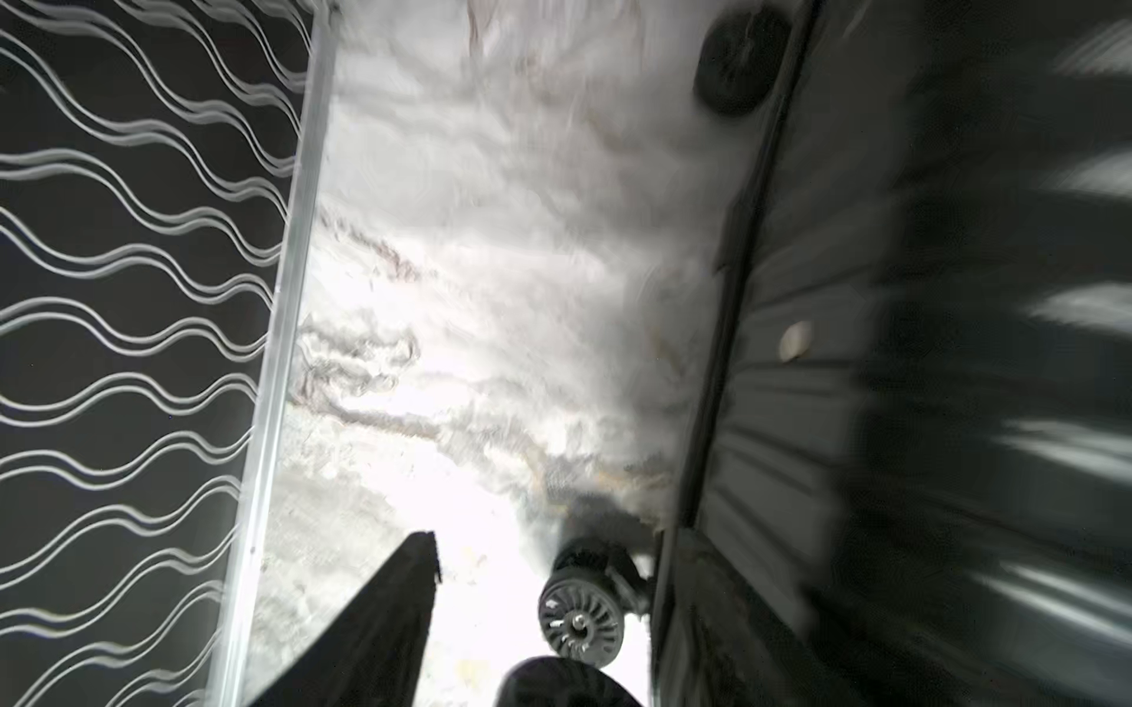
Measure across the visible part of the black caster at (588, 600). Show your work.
Real span ~ 4.6 cm
Opposite edges: (546, 583), (624, 615)
Span in pixels = sqrt((624 - 546)**2 + (615 - 583)**2) = 84 px
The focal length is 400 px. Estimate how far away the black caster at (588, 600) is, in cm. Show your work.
Distance from the camera = focal length * real span / span in pixels = 400 * 4.6 / 84 = 21.9 cm
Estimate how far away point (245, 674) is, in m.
0.295
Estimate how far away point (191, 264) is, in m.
0.300
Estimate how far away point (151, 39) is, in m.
0.268
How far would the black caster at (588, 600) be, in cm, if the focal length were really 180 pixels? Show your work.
Distance from the camera = focal length * real span / span in pixels = 180 * 4.6 / 84 = 9.9 cm
